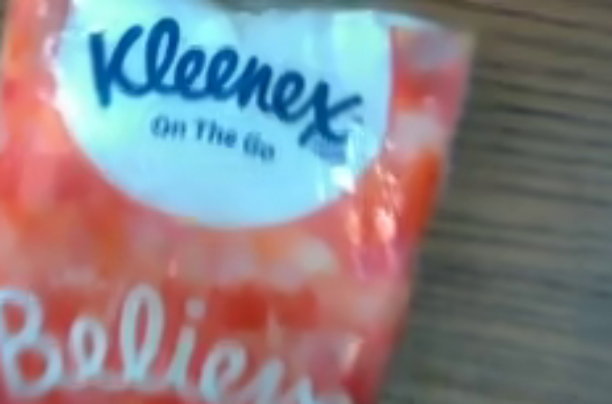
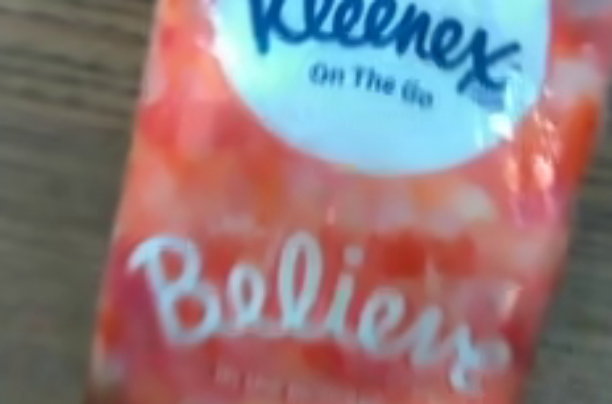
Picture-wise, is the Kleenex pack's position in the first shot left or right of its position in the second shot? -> Left.
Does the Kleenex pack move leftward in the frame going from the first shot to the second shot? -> No.
